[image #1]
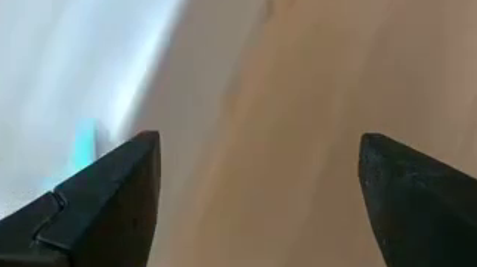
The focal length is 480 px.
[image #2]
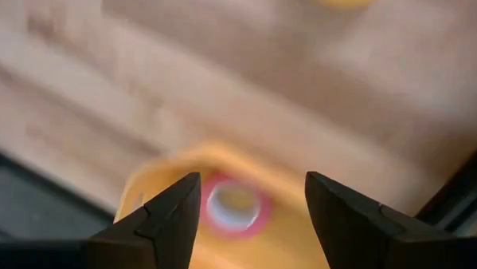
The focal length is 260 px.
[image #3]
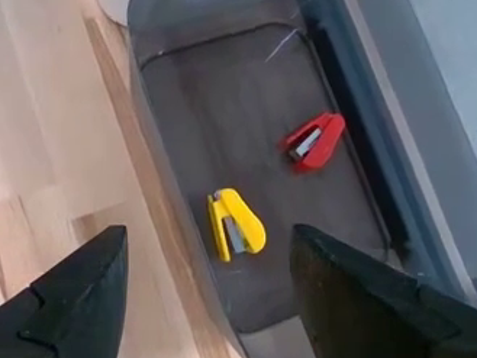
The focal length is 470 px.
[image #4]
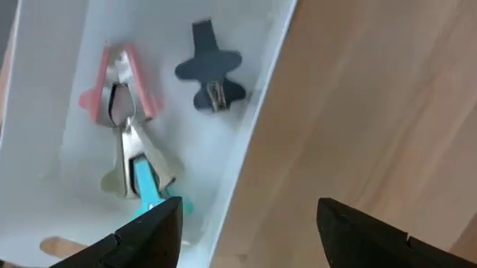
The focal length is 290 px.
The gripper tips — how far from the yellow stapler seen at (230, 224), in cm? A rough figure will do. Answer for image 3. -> 15 centimeters
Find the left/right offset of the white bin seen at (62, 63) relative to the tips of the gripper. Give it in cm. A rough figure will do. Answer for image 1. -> left by 11 centimeters
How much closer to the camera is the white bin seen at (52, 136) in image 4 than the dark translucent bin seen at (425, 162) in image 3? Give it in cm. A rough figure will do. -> 6 centimeters
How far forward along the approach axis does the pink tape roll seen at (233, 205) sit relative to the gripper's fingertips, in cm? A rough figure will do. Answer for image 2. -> 10 centimeters
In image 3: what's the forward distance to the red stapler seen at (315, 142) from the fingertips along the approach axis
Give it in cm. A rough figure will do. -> 17 centimeters
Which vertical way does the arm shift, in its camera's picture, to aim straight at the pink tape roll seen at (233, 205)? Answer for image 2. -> down
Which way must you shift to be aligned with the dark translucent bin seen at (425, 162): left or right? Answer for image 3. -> right
